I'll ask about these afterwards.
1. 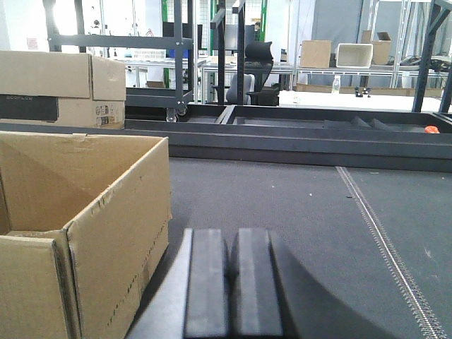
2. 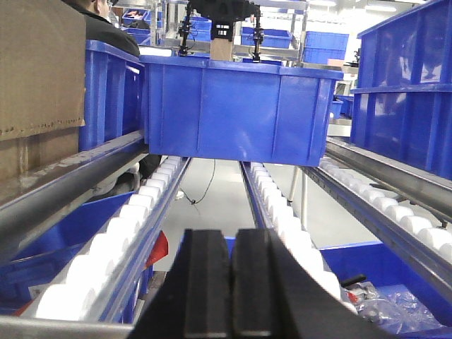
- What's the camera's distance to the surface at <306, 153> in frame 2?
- 0.642m
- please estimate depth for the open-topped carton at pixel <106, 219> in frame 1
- 0.346m
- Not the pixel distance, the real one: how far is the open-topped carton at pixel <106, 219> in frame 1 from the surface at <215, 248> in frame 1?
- 0.280m
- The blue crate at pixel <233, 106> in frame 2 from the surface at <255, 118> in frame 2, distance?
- 0.045m
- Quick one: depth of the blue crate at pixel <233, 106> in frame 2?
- 0.616m
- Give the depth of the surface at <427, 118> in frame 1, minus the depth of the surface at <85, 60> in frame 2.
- 1.315m
